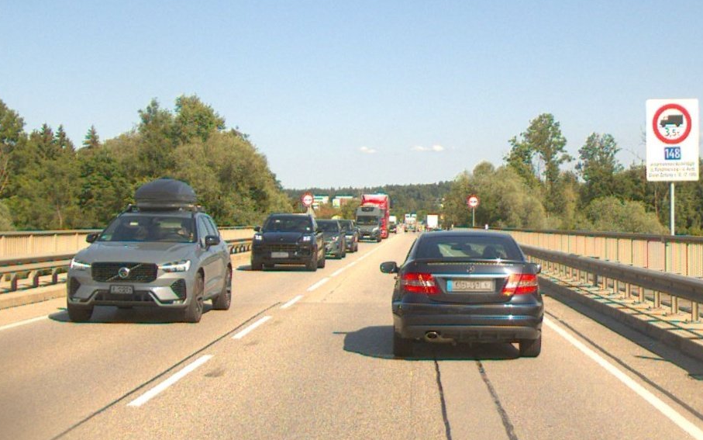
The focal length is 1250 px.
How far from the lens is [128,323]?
18845 mm

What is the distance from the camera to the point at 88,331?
17.7 m

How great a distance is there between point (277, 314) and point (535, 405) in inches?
427

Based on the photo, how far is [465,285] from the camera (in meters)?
12.9

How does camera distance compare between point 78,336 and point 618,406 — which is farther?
point 78,336

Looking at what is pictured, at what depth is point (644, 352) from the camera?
14969 mm

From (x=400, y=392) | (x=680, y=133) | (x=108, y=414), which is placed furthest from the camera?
(x=680, y=133)

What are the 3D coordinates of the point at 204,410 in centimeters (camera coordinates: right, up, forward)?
(-120, -148, 1037)

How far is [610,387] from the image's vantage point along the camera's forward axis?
11.7m

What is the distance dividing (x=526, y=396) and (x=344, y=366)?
2.94m

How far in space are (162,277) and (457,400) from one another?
8.32m

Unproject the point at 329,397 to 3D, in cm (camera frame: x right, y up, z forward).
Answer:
(-19, -151, 1121)

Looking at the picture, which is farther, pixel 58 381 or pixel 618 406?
pixel 58 381

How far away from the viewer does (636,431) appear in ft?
30.1

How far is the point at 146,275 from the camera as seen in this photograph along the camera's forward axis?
18496 mm

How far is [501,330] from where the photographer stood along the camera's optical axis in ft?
42.3

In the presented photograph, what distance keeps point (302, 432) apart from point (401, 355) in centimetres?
421

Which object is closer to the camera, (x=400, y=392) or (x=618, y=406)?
(x=618, y=406)

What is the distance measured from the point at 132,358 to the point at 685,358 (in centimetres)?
633

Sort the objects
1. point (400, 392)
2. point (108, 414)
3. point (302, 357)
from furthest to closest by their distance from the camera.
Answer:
point (302, 357) → point (400, 392) → point (108, 414)

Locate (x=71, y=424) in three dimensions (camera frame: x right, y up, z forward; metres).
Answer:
(-2.11, -1.48, 9.65)

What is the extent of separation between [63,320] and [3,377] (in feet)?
22.7

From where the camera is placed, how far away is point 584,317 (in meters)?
20.4
